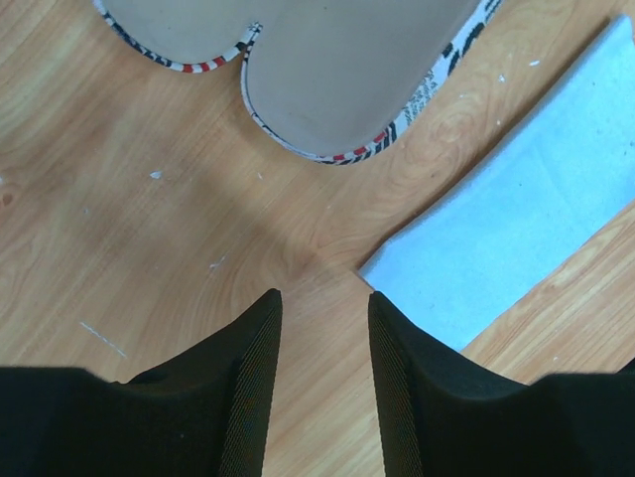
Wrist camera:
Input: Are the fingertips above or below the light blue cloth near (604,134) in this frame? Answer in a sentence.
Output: In the frame, the fingertips are below the light blue cloth near (604,134).
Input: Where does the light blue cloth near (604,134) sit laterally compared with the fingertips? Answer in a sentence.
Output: The lateral shift required before the jaws line up with the light blue cloth near (604,134) is 4.6 inches right.
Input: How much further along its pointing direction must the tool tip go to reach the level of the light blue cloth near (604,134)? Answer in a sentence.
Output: Moving straight along its axis, the tool tip reaches the level of the light blue cloth near (604,134) after 2.7 inches.
